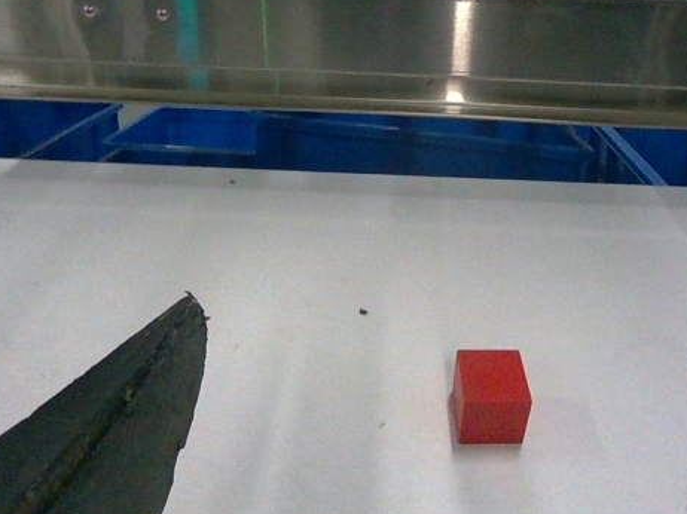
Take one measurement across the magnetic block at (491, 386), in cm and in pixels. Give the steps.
Real size: about 4.8 cm
Opposite edges: (491, 349), (491, 443)
Apparent size = 443 - 349 = 94 px
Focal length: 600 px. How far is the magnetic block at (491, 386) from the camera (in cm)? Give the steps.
Distance = focal length * real size / apparent size = 600 * 4.8 / 94 = 30.6 cm
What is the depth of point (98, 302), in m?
0.401
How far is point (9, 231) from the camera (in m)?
0.465
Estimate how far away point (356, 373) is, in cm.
35.5
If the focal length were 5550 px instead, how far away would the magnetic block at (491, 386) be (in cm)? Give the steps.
Distance = focal length * real size / apparent size = 5550 * 4.8 / 94 = 283.4 cm
